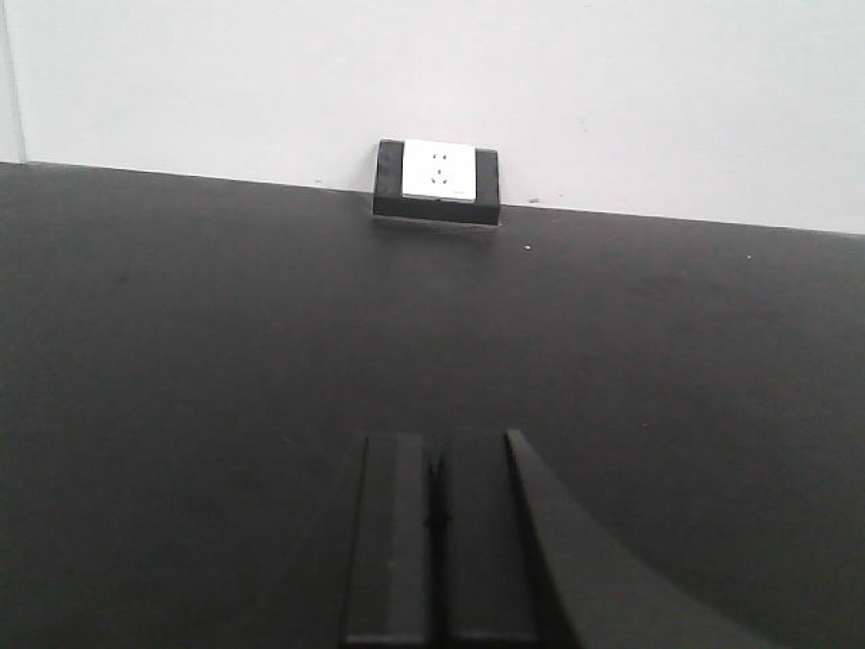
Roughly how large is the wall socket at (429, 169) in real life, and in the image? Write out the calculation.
Actual size ≈ 8.4 cm
Opposite edges: (403, 168), (475, 173)
Size in pixels = √((475 - 403)² + (173 - 168)²) = 72 px
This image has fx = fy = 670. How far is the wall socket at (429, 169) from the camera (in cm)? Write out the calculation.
Distance from the camera = focal length · actual size / size in pixels = 670 · 8.4 / 72 = 78.2 cm
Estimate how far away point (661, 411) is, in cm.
45.4
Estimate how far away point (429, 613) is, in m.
0.074
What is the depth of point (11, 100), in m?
0.778
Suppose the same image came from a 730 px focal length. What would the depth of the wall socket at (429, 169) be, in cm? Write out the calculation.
Distance from the camera = focal length · actual size / size in pixels = 730 · 8.4 / 72 = 85.2 cm
